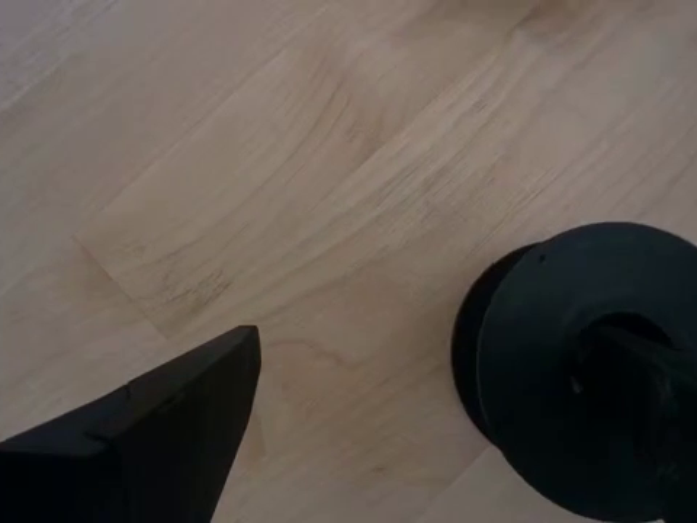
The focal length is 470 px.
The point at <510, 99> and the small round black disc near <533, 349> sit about 8.4 centimeters from each other.
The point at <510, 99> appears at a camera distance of 14.8 centimeters.
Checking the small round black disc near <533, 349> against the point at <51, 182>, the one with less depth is the small round black disc near <533, 349>.
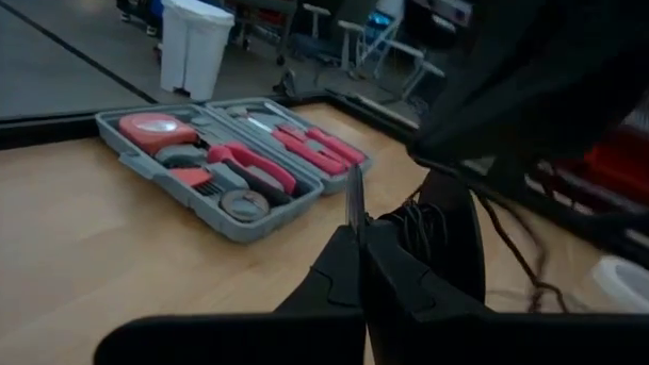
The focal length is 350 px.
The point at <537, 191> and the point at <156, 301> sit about 58.9 centimeters from each other.
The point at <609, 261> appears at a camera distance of 44.0 centimeters.
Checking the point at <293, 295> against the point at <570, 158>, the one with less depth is the point at <293, 295>.
